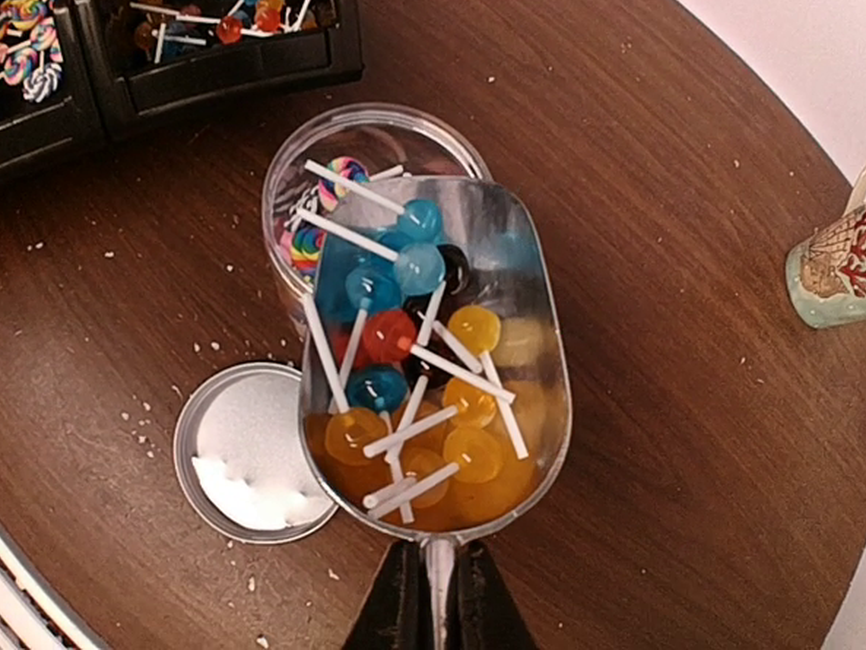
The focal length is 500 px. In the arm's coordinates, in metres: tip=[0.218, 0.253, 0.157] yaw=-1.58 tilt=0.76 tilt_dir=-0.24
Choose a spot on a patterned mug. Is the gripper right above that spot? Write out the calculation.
Patterned mug: at (840, 269)
Spot straight below the gripper: (438, 561)
Offset right in the picture ≈ 0.323 m
Offset up in the picture ≈ 0.124 m
Picture right, in the arm's axes = (cos(yaw), sin(yaw)) = (cos(-1.58), sin(-1.58)) = (-0.009, -1.000)
Picture up, in the arm's axes = (-sin(yaw), cos(yaw)) = (1.000, -0.009)
Move = offset right × picture right + offset up × picture up = 0.323 × (-0.009, -1.000) + 0.124 × (1.000, -0.009) = (0.121, -0.324) m
Goal = tip + move = (0.218, 0.253) + (0.121, -0.324) = (0.339, -0.071) m
Length of the move = √(0.121² + (-0.324)²) = 0.346 m
Lined up (within 0.02 m)? 0.346 ≥ 0.02, so no
